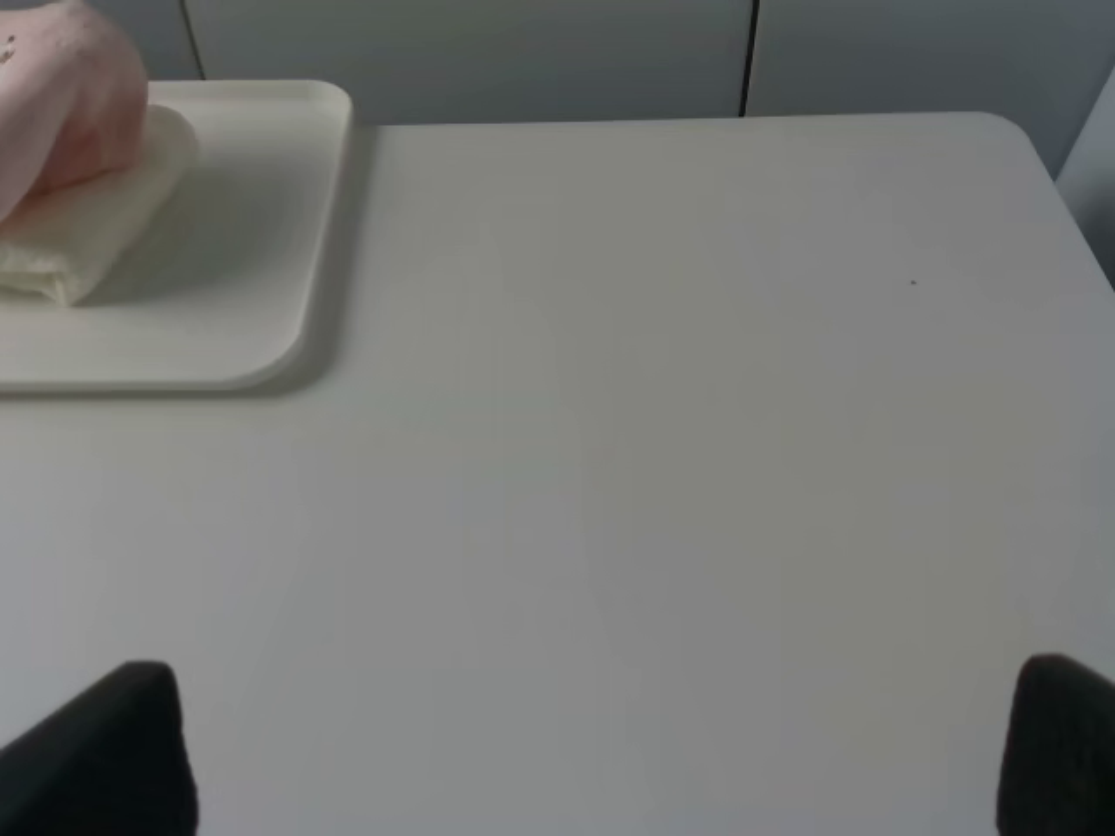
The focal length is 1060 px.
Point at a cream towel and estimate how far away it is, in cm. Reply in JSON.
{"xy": [87, 229], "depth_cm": 51.8}
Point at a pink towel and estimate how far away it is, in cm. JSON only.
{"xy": [70, 96], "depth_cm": 47.9}
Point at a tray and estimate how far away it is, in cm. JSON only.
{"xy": [246, 281], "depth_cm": 54.3}
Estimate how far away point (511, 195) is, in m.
0.586
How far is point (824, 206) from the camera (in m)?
0.585
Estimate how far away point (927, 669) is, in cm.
40.3
